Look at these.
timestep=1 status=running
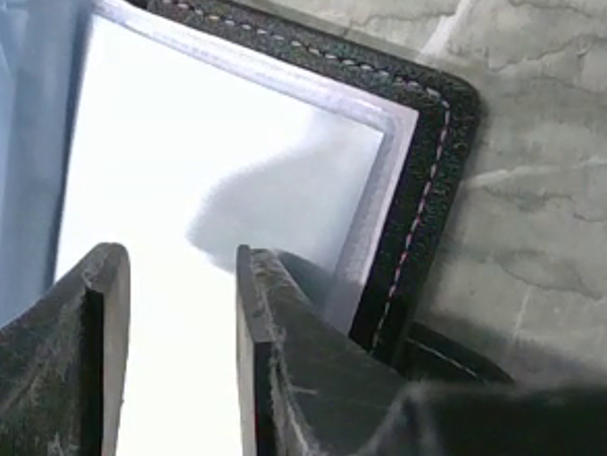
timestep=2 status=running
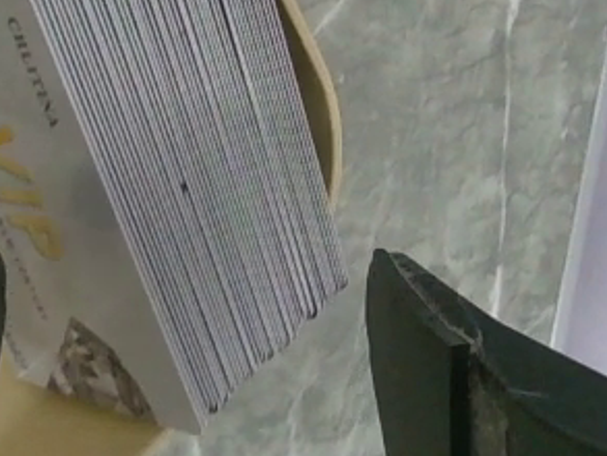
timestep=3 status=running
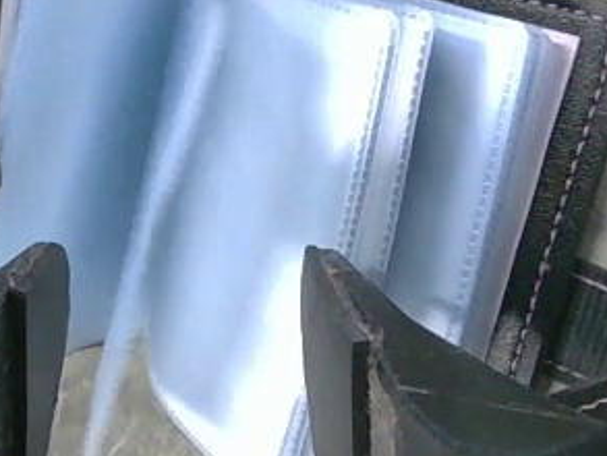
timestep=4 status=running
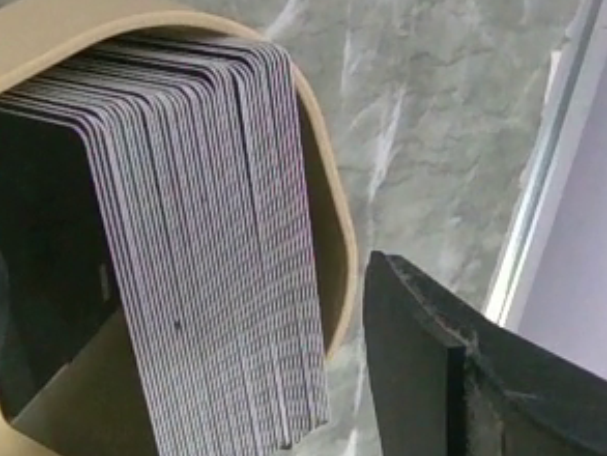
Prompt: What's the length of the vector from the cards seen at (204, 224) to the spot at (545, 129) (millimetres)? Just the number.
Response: 160

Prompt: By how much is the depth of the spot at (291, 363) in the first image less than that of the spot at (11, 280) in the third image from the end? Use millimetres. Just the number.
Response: 76

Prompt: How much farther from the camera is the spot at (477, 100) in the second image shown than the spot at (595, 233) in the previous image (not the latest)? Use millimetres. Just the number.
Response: 138

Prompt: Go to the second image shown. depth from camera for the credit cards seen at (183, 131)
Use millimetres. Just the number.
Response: 146

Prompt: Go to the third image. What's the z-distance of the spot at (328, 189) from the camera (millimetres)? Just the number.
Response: 157

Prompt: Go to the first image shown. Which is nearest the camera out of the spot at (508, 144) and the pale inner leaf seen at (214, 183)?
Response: spot at (508, 144)

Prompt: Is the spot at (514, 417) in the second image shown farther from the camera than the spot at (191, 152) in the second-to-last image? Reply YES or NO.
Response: NO

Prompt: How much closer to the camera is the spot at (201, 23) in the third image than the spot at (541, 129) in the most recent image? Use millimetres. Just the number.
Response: 108

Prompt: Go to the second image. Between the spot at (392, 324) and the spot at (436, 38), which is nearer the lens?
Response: spot at (392, 324)

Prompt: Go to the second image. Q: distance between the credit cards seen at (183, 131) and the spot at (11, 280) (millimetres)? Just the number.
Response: 51

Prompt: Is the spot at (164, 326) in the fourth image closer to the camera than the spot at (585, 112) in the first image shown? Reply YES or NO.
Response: NO

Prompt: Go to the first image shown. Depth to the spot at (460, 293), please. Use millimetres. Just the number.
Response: 143

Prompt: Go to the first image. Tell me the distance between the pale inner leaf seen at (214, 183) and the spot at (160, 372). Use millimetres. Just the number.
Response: 44

